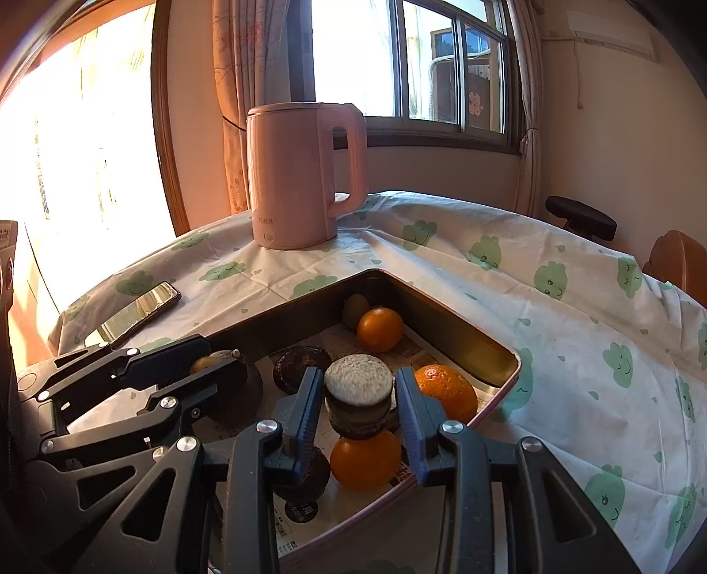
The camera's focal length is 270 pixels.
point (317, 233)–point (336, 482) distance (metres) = 0.332
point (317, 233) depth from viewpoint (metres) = 0.386
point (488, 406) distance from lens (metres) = 0.119
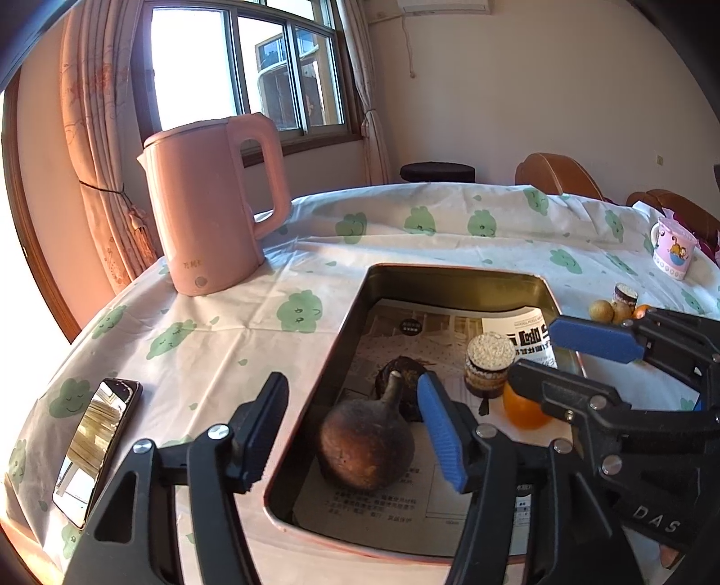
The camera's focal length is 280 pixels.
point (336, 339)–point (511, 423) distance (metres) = 0.120
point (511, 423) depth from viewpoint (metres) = 0.137
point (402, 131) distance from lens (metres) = 2.094
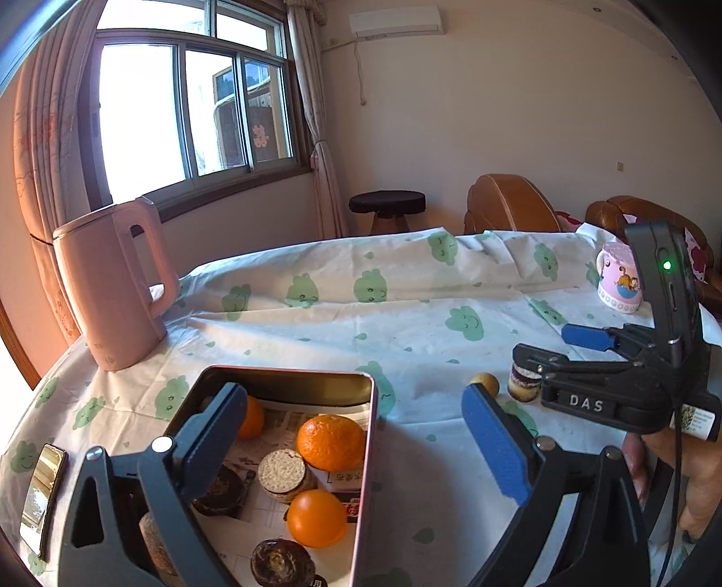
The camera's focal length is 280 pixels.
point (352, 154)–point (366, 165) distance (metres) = 0.163
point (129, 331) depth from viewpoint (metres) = 0.283
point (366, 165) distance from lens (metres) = 2.246
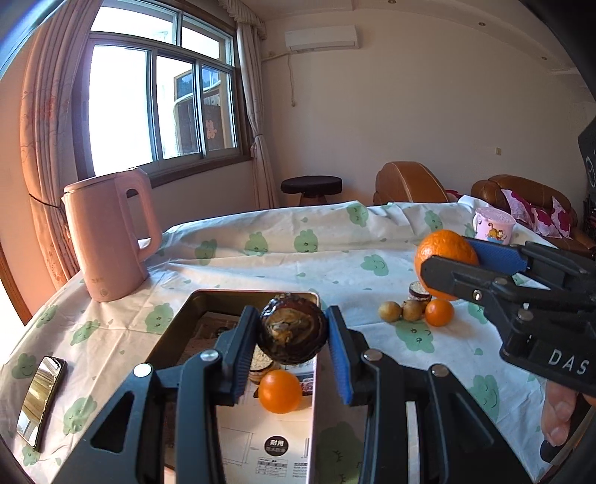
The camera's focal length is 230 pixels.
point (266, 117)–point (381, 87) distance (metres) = 1.328
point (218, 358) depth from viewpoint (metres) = 0.074
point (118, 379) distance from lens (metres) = 0.170
